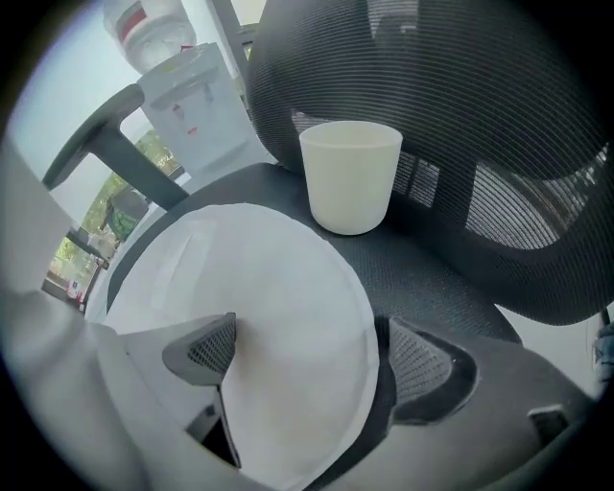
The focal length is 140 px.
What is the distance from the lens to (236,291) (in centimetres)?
10.0

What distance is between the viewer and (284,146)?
0.199 metres

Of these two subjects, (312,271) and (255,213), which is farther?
(255,213)

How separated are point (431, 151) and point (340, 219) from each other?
10.0 centimetres

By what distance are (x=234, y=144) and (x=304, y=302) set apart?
623mm

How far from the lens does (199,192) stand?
0.216m

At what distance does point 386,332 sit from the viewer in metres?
0.076

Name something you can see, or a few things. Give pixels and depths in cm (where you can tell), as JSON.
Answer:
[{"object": "black chair seat", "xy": [422, 278]}, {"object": "cream cup", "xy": [350, 173], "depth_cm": 9.4}, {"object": "mesh backrest", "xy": [460, 115]}, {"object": "white oval cushion", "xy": [240, 307], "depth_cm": 9.5}]

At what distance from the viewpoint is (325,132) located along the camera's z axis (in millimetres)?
101

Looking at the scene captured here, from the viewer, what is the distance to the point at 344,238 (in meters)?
0.139

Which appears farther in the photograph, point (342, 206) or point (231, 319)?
point (342, 206)

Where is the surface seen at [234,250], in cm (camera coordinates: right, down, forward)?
(-6.3, 0.4, 11.4)

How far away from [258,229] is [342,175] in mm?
79

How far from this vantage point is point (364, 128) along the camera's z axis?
97 millimetres

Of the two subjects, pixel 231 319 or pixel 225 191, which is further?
pixel 225 191

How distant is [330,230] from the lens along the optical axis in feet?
0.476

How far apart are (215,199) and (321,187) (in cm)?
16.5

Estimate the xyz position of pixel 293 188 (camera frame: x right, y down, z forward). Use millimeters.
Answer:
(-23, -81, 193)
